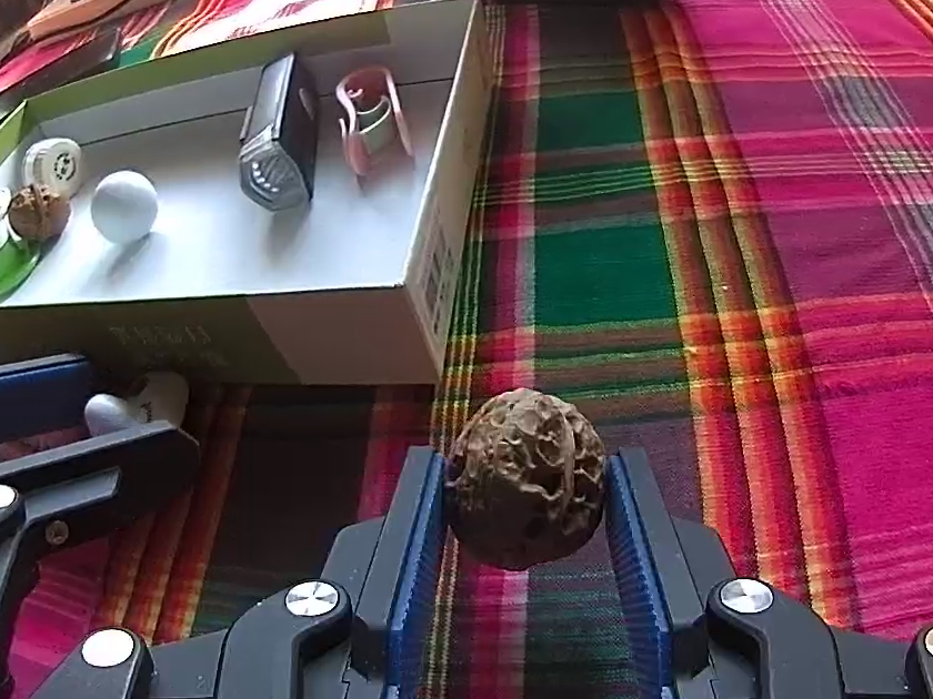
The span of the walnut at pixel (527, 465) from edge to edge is 2.6 cm.
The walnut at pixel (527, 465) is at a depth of 10.8 cm.
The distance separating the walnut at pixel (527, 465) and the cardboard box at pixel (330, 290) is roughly 5.9 cm.
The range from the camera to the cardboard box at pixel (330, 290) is 14.0 cm.
